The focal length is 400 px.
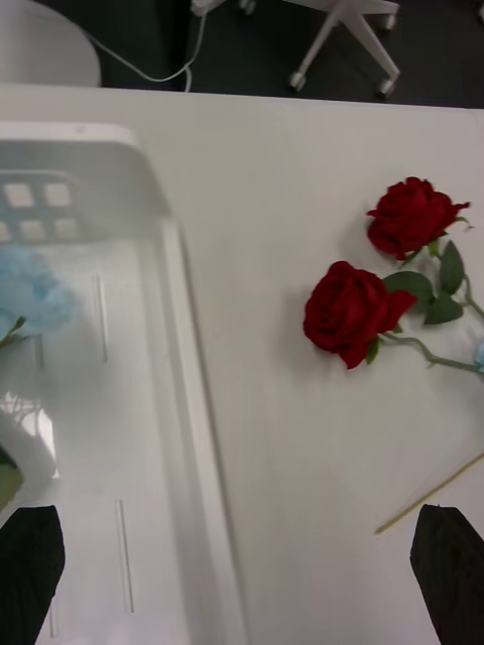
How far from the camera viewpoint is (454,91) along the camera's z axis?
1736 mm

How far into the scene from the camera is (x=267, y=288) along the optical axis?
0.382 m

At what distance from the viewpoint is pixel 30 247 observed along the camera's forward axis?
1.055ft

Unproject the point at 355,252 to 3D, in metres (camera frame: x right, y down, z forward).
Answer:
(0.123, -0.075, 0.420)

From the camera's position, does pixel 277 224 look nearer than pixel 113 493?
No

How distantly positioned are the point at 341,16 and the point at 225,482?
183.2 cm

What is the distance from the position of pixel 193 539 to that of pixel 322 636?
0.420 feet

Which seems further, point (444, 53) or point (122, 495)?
point (444, 53)

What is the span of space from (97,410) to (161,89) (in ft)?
4.406

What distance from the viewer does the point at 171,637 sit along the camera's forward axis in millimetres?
268

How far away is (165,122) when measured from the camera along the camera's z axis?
414mm

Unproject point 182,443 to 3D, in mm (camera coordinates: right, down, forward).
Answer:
(-44, 93, 304)

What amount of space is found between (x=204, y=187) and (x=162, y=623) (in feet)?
1.209

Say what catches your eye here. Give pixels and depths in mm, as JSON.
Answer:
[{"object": "red flowers", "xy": [349, 310], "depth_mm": 320}]

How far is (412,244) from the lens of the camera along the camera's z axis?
38.5 cm

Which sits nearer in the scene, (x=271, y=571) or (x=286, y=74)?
(x=271, y=571)

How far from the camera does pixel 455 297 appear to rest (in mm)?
433

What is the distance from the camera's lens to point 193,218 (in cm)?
38.6
